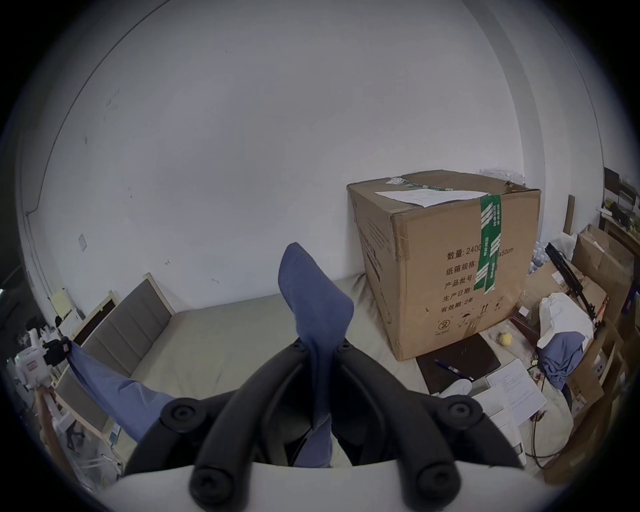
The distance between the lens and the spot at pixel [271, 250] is 1041 millimeters.
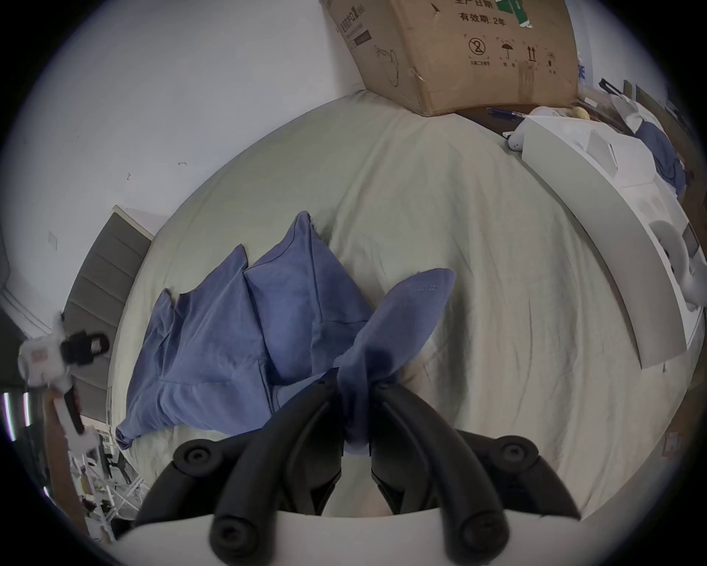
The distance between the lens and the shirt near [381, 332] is 108 millimeters.
